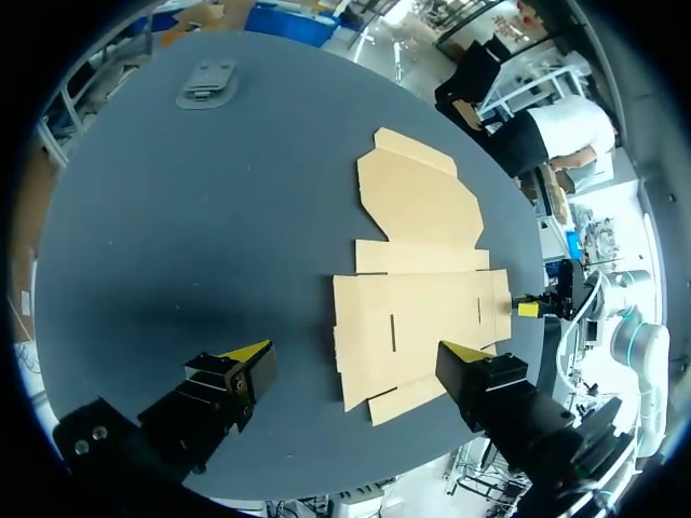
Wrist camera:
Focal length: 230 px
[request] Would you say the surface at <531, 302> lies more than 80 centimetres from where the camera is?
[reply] no
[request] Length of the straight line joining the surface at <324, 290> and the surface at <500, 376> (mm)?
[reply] 182
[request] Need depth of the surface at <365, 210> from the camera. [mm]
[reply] 265
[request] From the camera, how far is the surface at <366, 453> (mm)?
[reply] 214
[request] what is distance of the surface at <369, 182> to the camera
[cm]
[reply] 27.4
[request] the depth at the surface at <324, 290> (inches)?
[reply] 8.9
